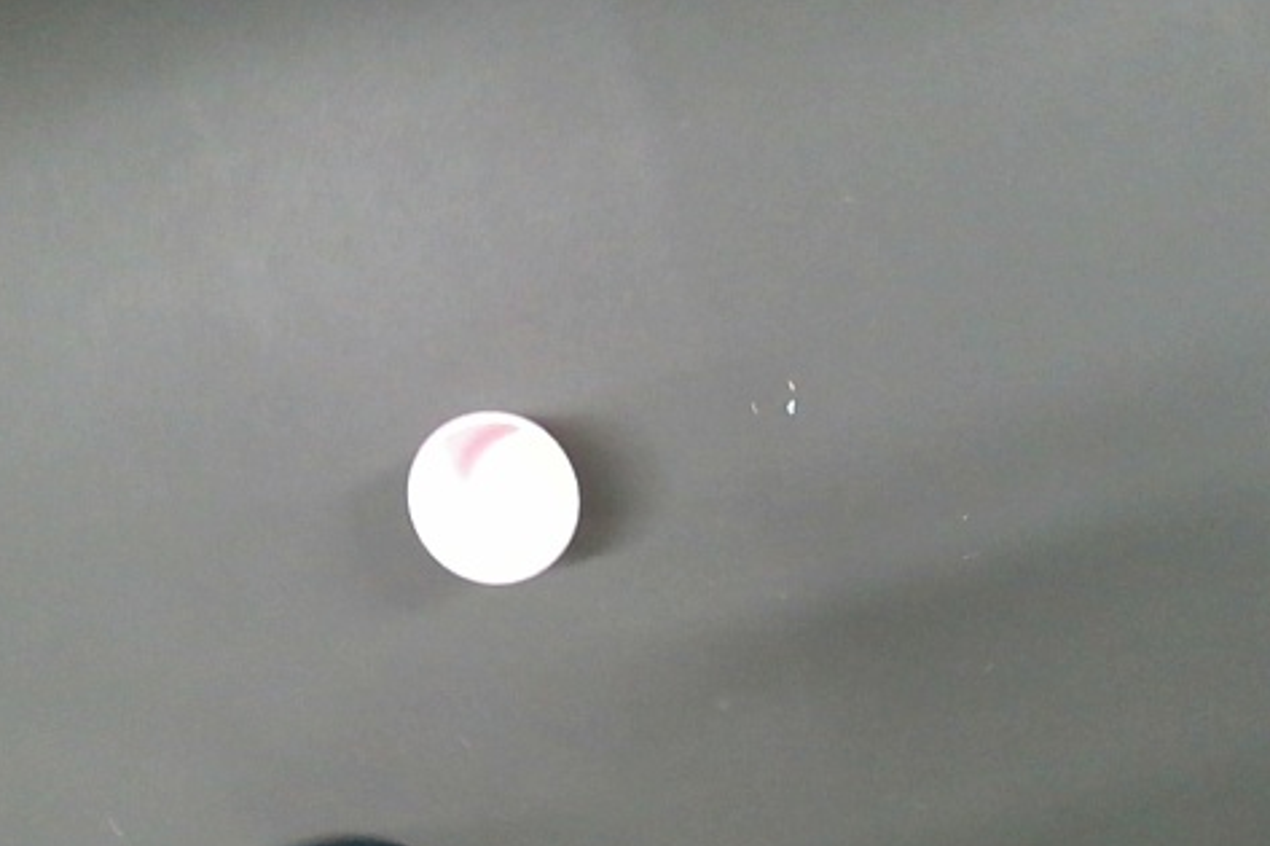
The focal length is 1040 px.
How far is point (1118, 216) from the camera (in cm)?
51.5
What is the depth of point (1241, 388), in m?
0.54
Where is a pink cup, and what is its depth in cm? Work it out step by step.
Location: (492, 495)
Edges: (406, 498), (581, 498)
Apparent size = 581 − 406 = 175 px
True size ≈ 7.9 cm
Depth = focal length × true size ÷ apparent size = 1040 × 7.9 ÷ 175 = 46.9 cm
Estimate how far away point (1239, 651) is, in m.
0.57
